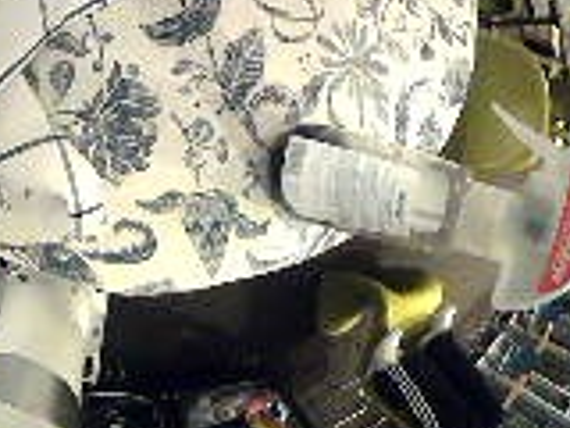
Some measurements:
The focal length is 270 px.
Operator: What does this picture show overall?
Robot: A blurry close view of a spray bottle by the edge of a surface with a floral pattern, with cluttered items below.
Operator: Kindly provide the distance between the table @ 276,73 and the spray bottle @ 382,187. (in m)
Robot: About 0.162 m, straight-line.
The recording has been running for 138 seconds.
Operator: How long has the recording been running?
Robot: 138 seconds
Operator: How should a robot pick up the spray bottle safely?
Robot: Grip it firmly around the body and avoid squeezing the trigger.
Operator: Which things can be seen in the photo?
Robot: Spray bottle, floral-patterned surface, yellowish objects, dark striped item
